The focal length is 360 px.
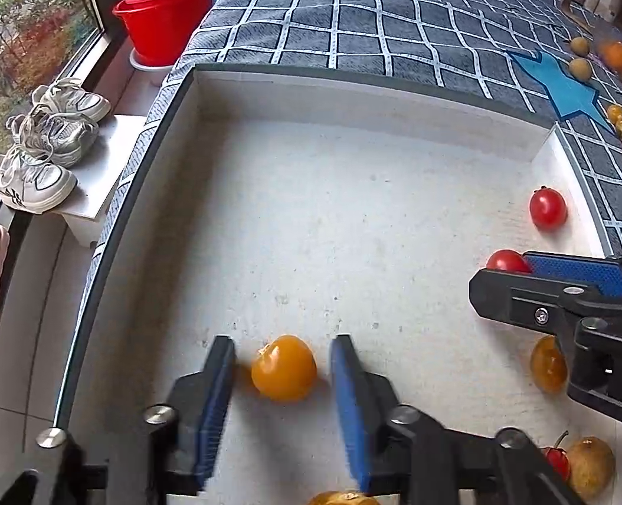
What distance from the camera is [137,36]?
2.882ft

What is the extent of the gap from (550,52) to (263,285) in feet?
1.312

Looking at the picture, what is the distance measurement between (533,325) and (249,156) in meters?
0.147

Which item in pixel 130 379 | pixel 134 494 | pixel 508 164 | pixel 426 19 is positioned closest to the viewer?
pixel 134 494

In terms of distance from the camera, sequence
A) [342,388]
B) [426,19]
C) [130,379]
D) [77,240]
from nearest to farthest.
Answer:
[342,388] < [130,379] < [426,19] < [77,240]

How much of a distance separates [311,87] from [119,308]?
0.455 ft

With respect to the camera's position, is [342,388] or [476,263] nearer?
[342,388]

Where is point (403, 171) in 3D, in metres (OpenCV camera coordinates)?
(0.048, -0.041, 0.178)

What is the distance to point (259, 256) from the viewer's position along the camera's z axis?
150 mm

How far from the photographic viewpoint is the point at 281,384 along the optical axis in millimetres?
105

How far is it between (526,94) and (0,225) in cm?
85.1

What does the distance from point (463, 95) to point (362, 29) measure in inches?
5.63

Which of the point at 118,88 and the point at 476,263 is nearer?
the point at 476,263

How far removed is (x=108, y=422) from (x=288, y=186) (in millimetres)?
127

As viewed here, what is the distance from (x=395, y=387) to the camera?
126 mm

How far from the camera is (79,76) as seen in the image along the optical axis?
0.824 metres

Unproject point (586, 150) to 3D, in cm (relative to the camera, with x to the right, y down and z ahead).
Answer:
(21.3, -7.7, 21.3)

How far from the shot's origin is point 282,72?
0.169 m

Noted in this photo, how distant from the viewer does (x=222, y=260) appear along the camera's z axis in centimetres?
14.7

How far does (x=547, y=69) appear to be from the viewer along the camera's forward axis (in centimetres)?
26.6

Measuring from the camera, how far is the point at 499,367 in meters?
0.131

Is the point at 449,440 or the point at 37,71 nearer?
the point at 449,440

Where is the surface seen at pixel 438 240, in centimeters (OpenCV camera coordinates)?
(5.8, -0.5, 16.0)
